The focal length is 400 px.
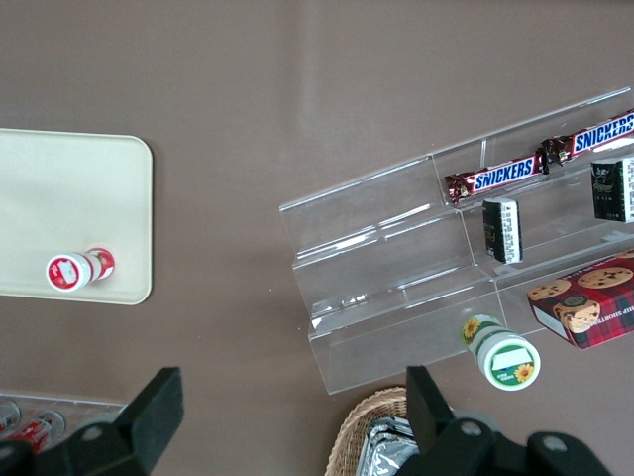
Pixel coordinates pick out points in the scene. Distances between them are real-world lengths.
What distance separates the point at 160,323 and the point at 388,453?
1.278 ft

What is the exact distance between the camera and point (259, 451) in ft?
2.102

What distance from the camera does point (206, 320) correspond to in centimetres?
61.3

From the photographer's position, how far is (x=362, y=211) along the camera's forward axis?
1.878 ft

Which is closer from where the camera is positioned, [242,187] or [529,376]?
[529,376]

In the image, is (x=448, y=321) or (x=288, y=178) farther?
(x=288, y=178)

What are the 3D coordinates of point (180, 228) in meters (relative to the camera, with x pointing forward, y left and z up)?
(0.595, 0.215, 0.010)

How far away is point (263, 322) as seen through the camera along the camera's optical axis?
0.609 meters

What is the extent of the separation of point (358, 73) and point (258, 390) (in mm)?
501

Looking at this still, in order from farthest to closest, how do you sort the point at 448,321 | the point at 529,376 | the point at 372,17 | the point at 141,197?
the point at 141,197, the point at 372,17, the point at 448,321, the point at 529,376

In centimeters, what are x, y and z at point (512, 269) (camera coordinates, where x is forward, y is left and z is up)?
(49.1, -23.6, -4.3)

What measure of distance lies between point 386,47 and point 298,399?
1.767 ft

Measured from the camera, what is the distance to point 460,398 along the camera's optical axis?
24.19 inches

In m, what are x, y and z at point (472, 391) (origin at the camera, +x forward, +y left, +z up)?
(0.607, -0.229, -0.240)

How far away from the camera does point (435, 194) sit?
56.6 centimetres

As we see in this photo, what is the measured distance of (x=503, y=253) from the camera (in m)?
0.461

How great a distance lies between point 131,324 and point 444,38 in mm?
626

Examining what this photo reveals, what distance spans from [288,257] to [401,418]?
29.7cm

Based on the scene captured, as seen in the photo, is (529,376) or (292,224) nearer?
(529,376)

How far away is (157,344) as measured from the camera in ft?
2.049

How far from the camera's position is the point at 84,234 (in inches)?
23.89

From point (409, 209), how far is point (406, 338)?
0.182 metres

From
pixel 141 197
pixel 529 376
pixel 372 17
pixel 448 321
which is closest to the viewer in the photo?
pixel 529 376
